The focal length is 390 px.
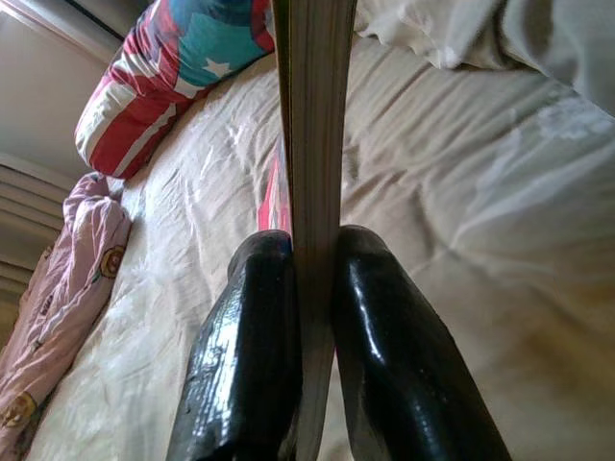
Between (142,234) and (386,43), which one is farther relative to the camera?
(142,234)

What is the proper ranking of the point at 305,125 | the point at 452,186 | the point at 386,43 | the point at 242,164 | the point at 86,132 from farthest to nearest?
the point at 86,132 → the point at 242,164 → the point at 386,43 → the point at 452,186 → the point at 305,125

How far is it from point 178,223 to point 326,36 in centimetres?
72.2

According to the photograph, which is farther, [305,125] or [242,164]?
[242,164]

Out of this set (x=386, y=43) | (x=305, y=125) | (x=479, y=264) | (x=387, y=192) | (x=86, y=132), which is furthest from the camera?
(x=86, y=132)

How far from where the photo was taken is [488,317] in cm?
23.6

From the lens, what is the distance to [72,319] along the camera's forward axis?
0.814 meters

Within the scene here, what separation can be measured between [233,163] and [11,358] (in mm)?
1017

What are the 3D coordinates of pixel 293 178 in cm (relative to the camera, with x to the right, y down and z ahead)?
(-0.2, -0.9, 7.2)

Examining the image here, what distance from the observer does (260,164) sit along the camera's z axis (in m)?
0.598

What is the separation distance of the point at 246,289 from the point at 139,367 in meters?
0.581

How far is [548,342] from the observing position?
0.208 meters

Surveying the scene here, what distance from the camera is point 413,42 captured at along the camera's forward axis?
36.7 centimetres

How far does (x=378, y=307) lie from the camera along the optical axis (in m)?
0.065

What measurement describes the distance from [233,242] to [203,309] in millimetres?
101

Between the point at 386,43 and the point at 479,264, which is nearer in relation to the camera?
the point at 479,264

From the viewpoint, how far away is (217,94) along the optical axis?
878 mm

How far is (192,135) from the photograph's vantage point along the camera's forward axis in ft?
2.897

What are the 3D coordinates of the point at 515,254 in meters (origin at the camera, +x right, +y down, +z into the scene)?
(0.135, 0.019, 0.241)

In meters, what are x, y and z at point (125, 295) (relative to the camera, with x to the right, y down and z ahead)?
(-0.359, 0.142, 0.757)

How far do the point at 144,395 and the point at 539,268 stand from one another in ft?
1.633

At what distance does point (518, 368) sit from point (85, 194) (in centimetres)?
119.3

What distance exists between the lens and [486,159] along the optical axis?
0.286 meters
